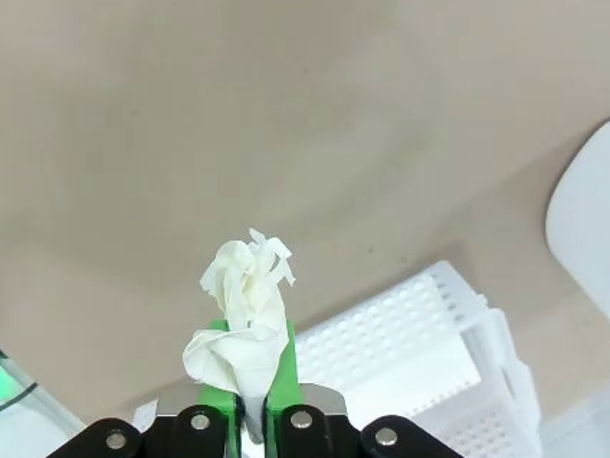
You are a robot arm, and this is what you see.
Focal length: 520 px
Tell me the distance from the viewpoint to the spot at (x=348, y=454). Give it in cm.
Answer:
9.6
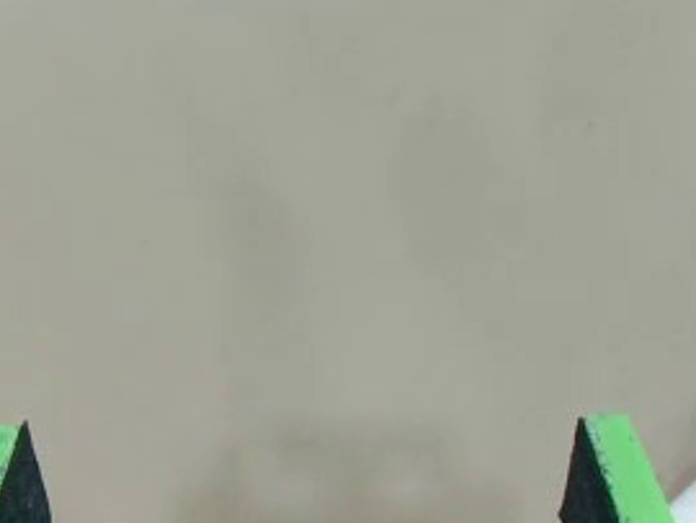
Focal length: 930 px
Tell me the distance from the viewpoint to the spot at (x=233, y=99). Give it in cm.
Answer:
50.4
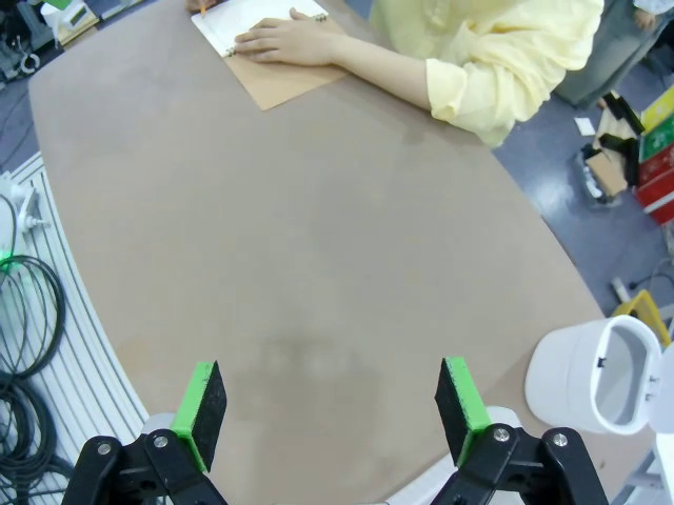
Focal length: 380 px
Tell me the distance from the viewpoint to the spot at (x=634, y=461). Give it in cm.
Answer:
43.0
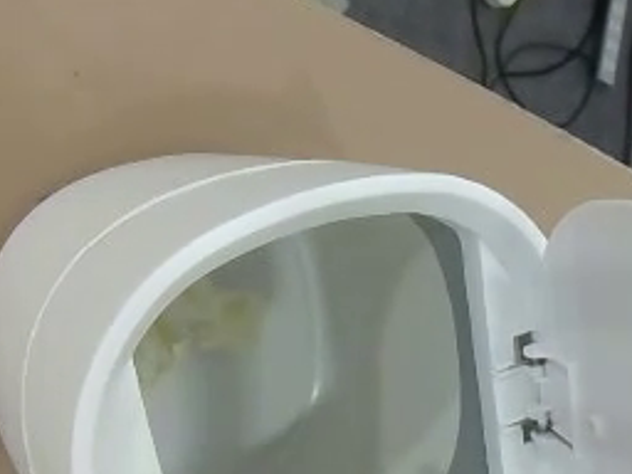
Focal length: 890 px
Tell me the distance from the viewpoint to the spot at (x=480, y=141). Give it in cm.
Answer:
36.7
